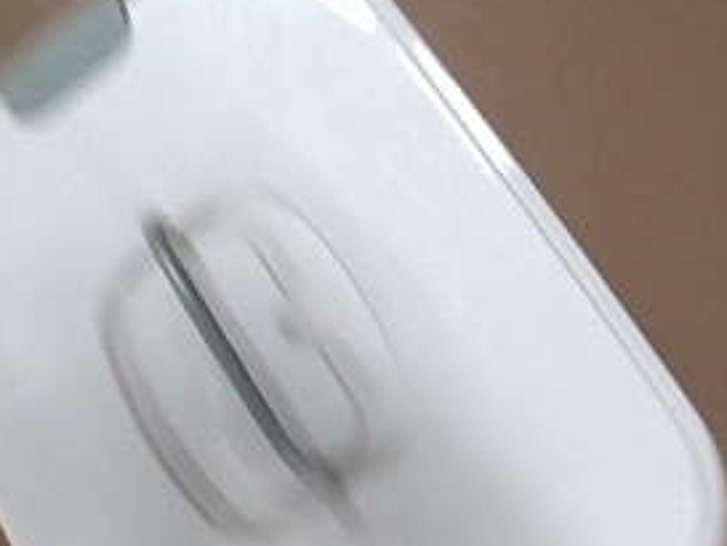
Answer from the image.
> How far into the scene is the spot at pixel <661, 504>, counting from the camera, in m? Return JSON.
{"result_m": 0.328}
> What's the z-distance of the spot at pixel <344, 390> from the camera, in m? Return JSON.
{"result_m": 0.369}
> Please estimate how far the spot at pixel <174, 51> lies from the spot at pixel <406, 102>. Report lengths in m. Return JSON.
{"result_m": 0.100}
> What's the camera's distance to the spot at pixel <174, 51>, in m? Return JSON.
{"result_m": 0.427}
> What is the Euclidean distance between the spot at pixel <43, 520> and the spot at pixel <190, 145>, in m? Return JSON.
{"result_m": 0.156}
